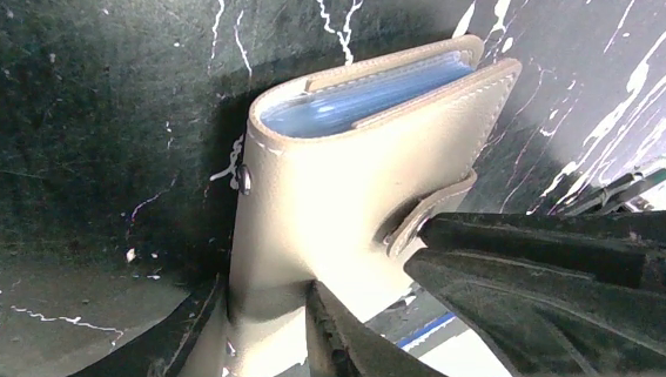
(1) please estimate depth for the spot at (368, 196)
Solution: 0.124m
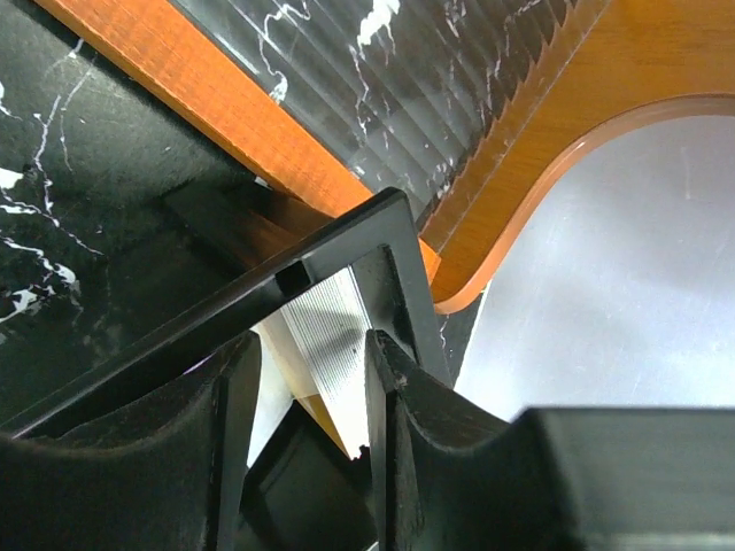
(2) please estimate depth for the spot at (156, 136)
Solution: 0.153m
